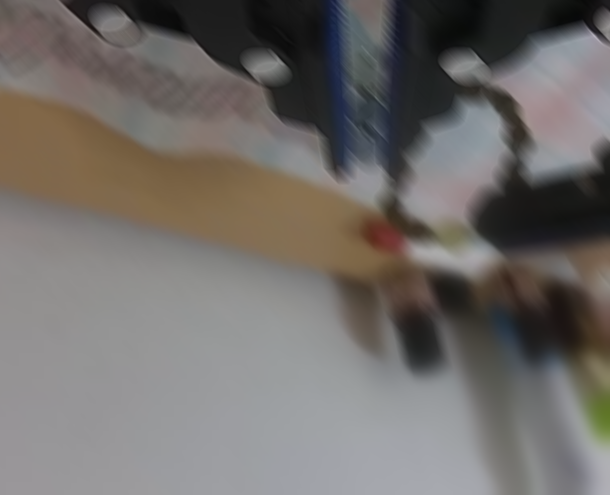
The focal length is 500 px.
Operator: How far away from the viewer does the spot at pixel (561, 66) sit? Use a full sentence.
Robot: From where the picture was taken, the spot at pixel (561, 66) is about 25.0 cm away.
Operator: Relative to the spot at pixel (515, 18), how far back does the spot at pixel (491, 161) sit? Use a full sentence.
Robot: The front-to-back separation from the spot at pixel (515, 18) back to the spot at pixel (491, 161) is 24.2 cm.
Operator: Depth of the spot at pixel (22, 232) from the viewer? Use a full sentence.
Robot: The spot at pixel (22, 232) is at a depth of 30.8 cm.
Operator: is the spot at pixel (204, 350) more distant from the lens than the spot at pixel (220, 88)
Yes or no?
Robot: Yes
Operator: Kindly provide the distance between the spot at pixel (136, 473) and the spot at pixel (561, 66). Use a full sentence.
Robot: The straight-line distance between the spot at pixel (136, 473) and the spot at pixel (561, 66) is 34.3 cm.
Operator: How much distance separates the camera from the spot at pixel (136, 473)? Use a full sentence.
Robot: Seen from the camera, the spot at pixel (136, 473) lies at a depth of 25.4 cm.
